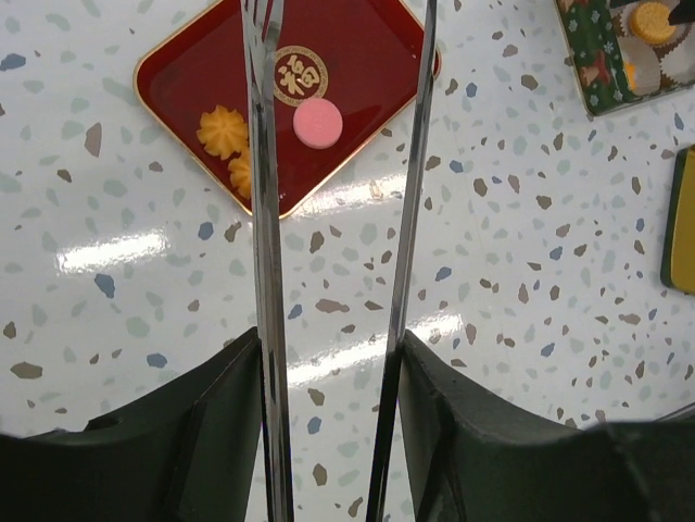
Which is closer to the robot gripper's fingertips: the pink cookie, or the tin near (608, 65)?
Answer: the pink cookie
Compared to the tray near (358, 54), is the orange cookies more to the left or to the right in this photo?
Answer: left
